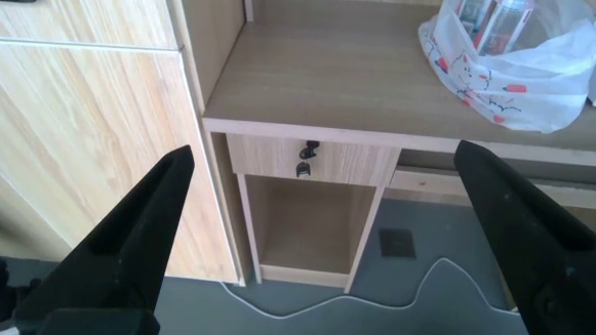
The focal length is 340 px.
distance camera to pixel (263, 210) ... 85.3 centimetres
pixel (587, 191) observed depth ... 58.5 centimetres
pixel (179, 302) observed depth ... 94.4 centimetres
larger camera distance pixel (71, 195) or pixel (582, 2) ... Pixel (71, 195)
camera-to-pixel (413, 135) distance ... 49.9 centimetres
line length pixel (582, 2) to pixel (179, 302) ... 108.6 centimetres
